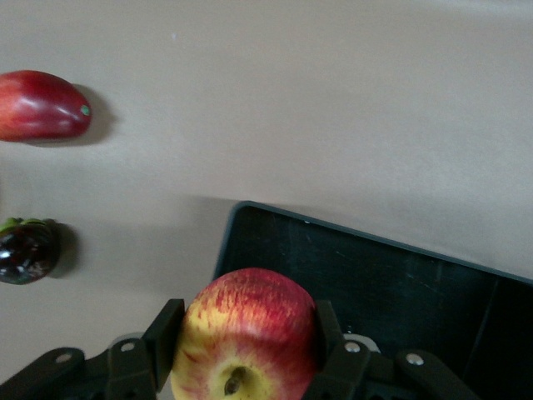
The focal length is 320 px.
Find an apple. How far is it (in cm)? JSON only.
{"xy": [246, 334], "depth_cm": 12.9}
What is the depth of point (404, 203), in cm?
35.6
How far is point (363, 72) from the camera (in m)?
0.34
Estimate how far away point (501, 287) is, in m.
0.36
